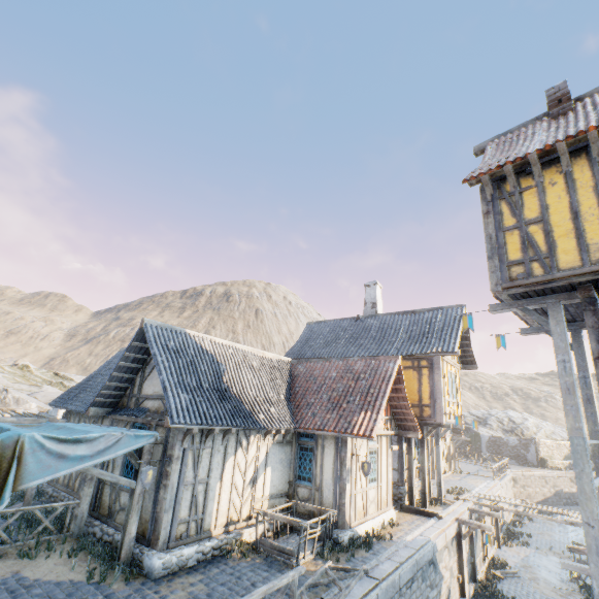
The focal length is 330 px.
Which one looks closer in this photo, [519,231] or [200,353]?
[519,231]

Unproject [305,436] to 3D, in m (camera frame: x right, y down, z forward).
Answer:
(0.23, 5.21, 12.31)

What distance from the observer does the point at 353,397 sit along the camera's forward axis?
12.4m

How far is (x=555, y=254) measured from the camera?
702cm

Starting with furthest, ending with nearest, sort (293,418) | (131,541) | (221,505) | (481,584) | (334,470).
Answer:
(481,584), (293,418), (334,470), (221,505), (131,541)

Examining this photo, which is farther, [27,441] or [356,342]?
[356,342]

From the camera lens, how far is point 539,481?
3214 cm

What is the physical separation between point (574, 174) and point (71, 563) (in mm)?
14773

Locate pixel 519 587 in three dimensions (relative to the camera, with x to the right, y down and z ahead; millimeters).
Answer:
(10581, 13905, 15486)

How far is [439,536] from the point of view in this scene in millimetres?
11797

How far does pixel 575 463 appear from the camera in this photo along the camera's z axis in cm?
640

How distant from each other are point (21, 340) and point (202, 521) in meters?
94.9

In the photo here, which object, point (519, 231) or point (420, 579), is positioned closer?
point (519, 231)

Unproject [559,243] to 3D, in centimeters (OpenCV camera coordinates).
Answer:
(552, -116, 702)

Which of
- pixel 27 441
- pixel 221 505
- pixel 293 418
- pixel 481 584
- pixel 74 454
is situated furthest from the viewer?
pixel 481 584

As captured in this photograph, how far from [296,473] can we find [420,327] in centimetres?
995

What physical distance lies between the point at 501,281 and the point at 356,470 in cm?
804

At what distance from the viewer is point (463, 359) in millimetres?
18606

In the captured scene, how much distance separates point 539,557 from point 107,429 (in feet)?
83.2

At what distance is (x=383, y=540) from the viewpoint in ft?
36.0

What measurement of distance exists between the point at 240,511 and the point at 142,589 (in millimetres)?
3488

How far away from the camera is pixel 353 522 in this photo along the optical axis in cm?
1097

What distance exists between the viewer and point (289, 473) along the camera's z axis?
482 inches
